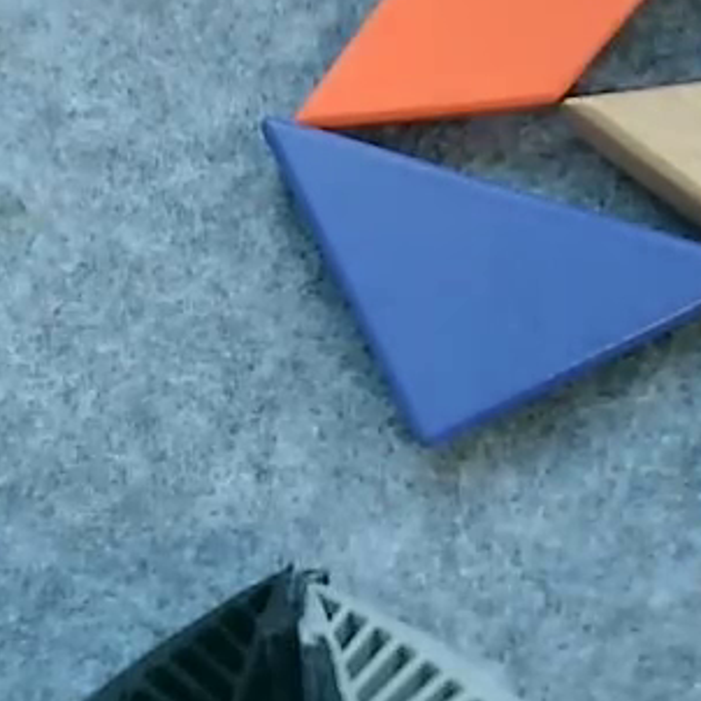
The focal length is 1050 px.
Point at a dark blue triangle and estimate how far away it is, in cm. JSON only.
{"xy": [511, 272], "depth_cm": 12.6}
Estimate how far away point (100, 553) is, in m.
0.138
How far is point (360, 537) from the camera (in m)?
0.135
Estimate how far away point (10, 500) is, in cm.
14.0
